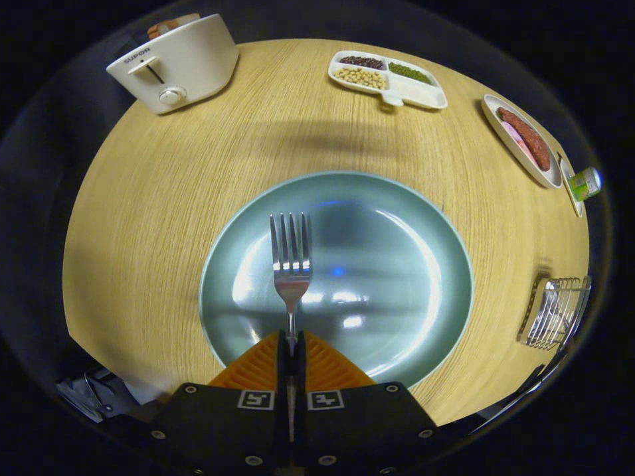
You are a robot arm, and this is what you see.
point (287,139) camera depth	20.7 cm.
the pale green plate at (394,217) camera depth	16.9 cm.
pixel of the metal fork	(291,253)
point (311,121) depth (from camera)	21.1 cm.
